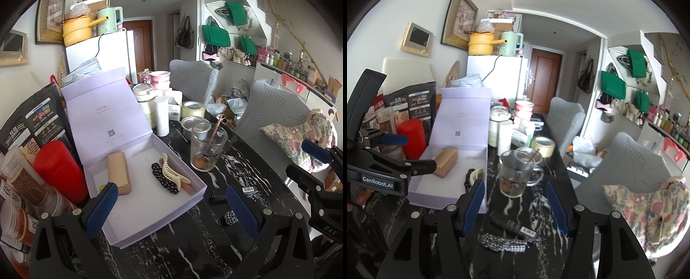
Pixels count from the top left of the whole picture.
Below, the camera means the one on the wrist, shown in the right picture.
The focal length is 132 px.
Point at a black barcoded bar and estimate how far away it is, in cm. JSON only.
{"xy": [514, 227], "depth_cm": 24.4}
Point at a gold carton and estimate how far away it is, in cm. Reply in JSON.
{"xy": [446, 161], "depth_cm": 35.3}
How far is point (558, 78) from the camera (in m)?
3.331
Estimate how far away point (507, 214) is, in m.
0.299
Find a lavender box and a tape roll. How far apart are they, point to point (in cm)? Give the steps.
Lavender box: at (443, 199), depth ≈ 25.2 cm
Tape roll: at (543, 146), depth ≈ 52.0 cm
Offset in the image plane ≈ 30.1 cm
Depth offset = 52.0 - 25.2 = 26.8 cm
Distance = sqrt(offset in the image plane^2 + depth offset^2) = sqrt(30.1^2 + 26.8^2) = 40.3 cm
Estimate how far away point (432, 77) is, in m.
0.592
